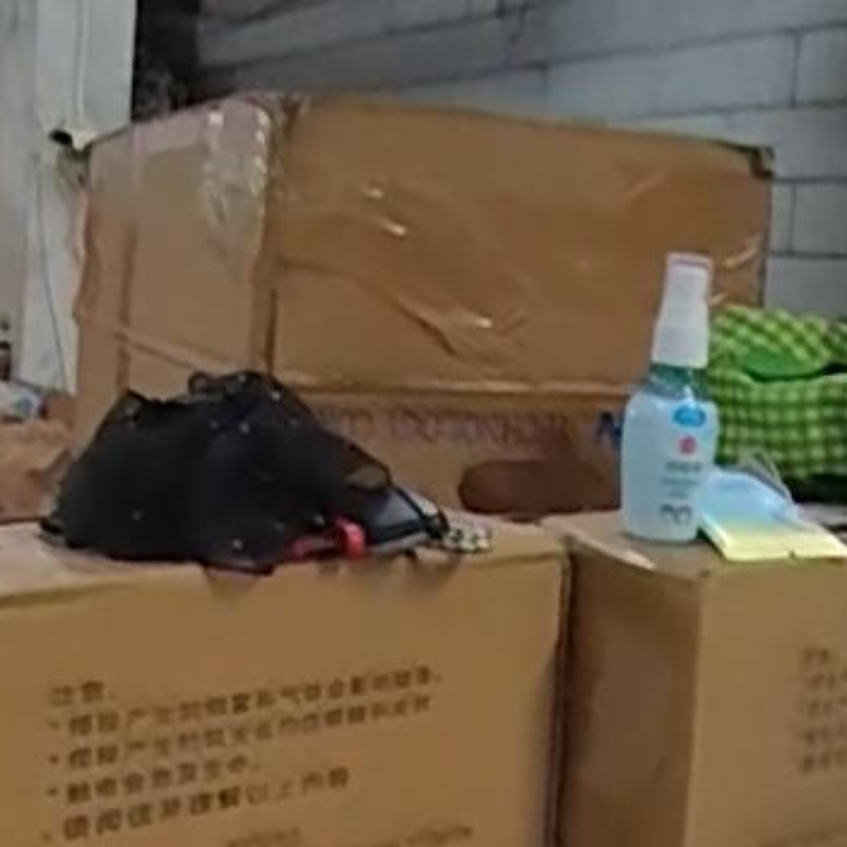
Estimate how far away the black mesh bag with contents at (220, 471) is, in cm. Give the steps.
Edge pixels: (58, 486), (449, 527)
Actual span ≈ 14.4 cm
Apparent span = √((449 − 58)² + (527 − 486)²) = 393 px
Focal length ≈ 1460 px
Distance = focal length × actual span / apparent span = 1460 × 14.4 / 393 = 53.5 cm
